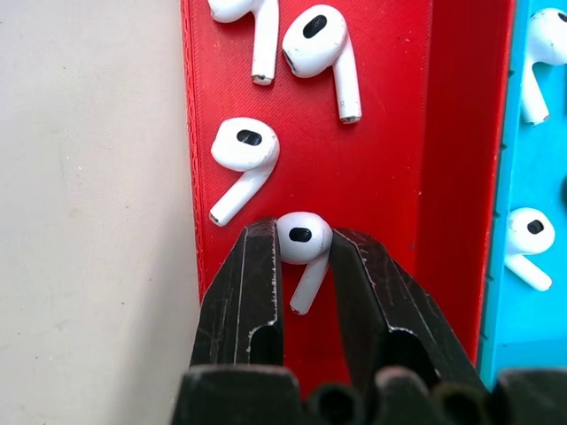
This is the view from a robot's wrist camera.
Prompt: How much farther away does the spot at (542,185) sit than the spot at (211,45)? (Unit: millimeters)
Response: Roughly 21 mm

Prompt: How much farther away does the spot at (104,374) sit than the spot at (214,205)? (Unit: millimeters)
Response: Roughly 21 mm

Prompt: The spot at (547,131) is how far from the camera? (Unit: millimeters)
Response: Roughly 125 mm

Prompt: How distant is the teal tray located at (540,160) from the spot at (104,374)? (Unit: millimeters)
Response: Roughly 179 mm

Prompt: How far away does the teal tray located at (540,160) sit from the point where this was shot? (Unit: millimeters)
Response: Roughly 125 mm

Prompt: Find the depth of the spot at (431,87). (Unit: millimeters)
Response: Roughly 115 mm

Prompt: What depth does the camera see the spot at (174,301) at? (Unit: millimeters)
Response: Roughly 127 mm

